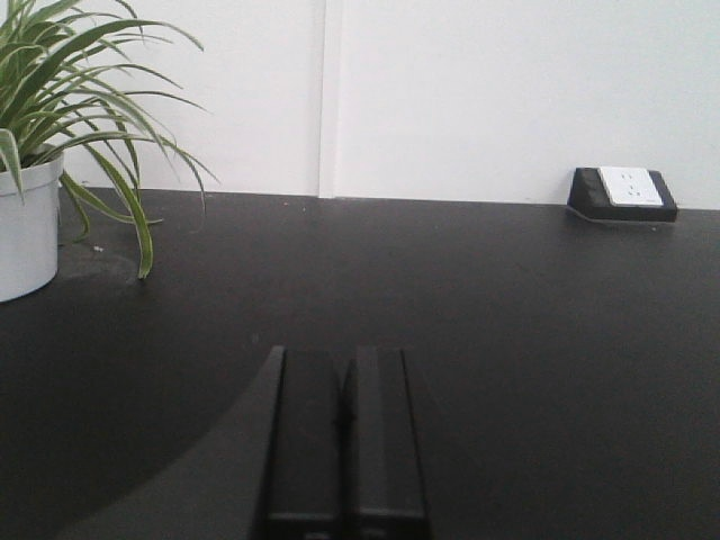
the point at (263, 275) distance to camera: 62.6 cm
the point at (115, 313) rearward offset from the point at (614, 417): 10.7 cm
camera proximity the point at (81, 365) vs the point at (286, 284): the point at (81, 365)
